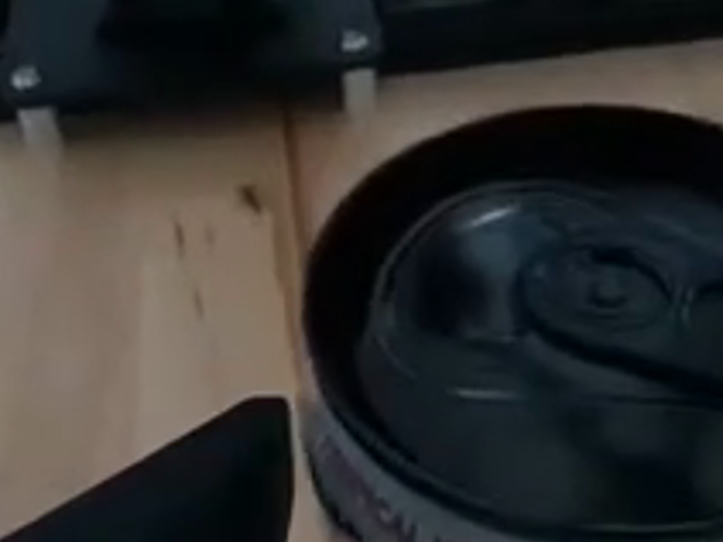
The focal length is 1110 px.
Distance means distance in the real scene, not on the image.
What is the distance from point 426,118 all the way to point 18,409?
0.164 m

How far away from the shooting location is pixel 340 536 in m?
0.097

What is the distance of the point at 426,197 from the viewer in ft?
0.348

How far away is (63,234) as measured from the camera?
0.356 metres

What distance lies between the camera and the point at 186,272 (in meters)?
0.337

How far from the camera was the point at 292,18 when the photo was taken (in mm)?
390

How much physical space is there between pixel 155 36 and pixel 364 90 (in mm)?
72

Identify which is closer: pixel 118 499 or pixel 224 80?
pixel 118 499

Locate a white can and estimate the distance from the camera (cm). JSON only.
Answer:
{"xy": [611, 499], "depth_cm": 8.2}

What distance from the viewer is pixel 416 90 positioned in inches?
15.74

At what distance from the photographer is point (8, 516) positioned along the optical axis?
279mm

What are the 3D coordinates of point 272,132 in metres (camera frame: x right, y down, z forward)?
(-0.029, -0.047, 0.388)

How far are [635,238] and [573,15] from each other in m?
0.317

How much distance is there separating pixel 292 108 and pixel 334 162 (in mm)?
37

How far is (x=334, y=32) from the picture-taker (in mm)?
384

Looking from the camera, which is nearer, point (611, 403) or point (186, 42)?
point (611, 403)

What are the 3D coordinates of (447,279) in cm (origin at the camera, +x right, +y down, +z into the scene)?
(0.8, 0.1, 10.0)

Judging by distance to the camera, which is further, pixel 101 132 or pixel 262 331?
pixel 101 132
